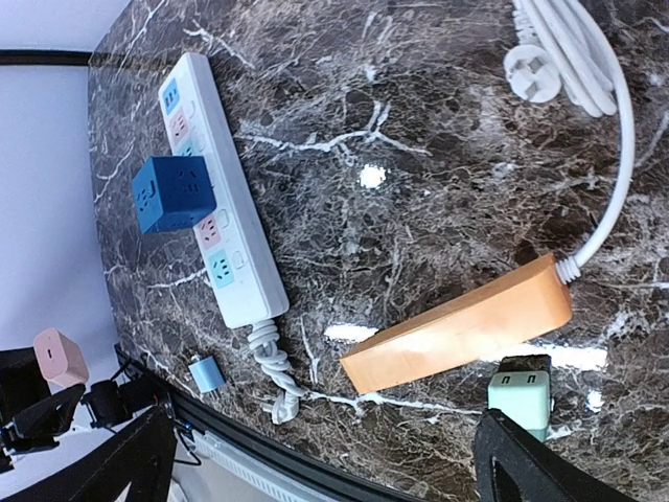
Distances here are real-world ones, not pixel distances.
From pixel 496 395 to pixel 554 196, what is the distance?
0.431 feet

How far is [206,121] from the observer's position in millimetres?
328

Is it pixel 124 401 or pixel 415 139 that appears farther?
pixel 124 401

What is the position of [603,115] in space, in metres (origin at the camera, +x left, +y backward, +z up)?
(-0.163, -0.154, 0.079)

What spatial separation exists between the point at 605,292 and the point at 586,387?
0.221 feet

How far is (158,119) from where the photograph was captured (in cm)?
44.3

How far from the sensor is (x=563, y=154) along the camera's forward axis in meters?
0.176

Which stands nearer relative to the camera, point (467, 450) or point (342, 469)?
point (467, 450)

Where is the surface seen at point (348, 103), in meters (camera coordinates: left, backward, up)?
(-0.019, -0.261, 0.115)

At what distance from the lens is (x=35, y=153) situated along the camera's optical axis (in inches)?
23.76

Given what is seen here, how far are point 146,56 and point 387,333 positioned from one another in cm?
51.9

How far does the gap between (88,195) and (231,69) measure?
0.583 m

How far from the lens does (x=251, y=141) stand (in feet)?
1.095

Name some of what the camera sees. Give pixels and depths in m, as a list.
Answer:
- pink plug (60,358): 0.222 m
- white strip (232,235): 0.327 m

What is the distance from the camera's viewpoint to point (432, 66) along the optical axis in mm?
215

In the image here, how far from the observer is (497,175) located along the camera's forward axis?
205mm

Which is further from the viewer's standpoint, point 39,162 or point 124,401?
point 39,162

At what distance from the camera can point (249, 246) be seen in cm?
32.0
